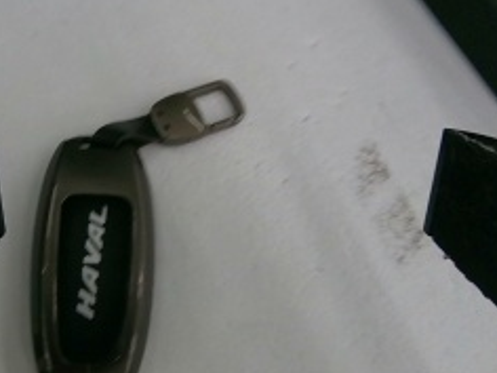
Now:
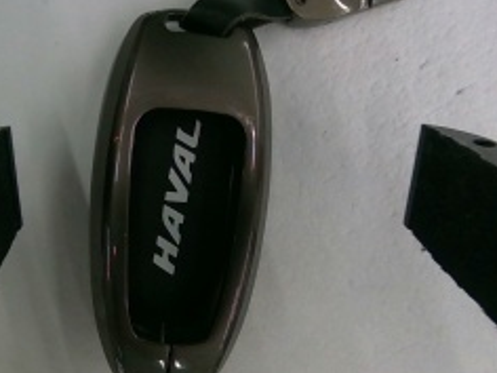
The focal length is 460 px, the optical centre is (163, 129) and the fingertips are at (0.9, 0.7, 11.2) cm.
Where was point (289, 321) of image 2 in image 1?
[186, 358]
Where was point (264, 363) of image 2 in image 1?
out of view
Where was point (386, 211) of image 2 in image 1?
[247, 267]
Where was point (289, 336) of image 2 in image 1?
[187, 371]
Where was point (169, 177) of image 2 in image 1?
[85, 246]
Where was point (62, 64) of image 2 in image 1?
[8, 180]
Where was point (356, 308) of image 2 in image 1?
[236, 344]
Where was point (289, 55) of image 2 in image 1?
[166, 164]
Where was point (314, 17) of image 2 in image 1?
[177, 138]
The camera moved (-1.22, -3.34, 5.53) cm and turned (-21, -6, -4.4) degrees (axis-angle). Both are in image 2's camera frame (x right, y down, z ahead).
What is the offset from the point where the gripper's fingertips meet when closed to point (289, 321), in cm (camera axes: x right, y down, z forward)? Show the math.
Same point in image 1: (186, 358)
Lens distortion: small
Corrected for the turn = (186, 358) rotated by (21, 6, 4.4) degrees = (220, 177)
Disparity in y = 177 - 321 = -144 px
Pixels from centre = 177 - 129 = 48 px
Depth = (focal length * move down - pixels from centre * move ahead) / disparity = (460 * (-3.34) - 48 * 5.53) / (-144) = (-1536.4 - 265.44) / (-144) = -1801.84 / (-144) = 12.5 cm
Right of the camera = (x - centre x) * depth / focal length = (289 - 163) * 12.5 / 460 = 3.4 cm
Down from the camera = (y - centre y) * depth / focal length = (321 - 129) * 12.5 / 460 = 5.2 cm
From the fingertips = (right, down, depth) - fingertips = (3.4, 5.2, 12.5) - (0.9, 0.7, 11.2) = (2.5, 4.5, 1.3) cm
Between the fingers? no
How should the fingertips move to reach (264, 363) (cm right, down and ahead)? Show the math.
Same point in image 1: out of view, so can't triangulate
Estimated depth ~ 12.5 cm
Right of the camera = (x - centre x) * depth / focal length = (264 - 163) * 12.5 / 460 = 2.7 cm
Down from the camera = (y - centre y) * depth / focal length = (363 - 129) * 12.5 / 460 = 6.4 cm
From the fingertips = (right, down, depth) - fingertips = (2.7, 6.4, 12.5) - (0.9, 0.7, 11.2) = (1.8, 5.7, 1.3) cm
Between the fingers? no
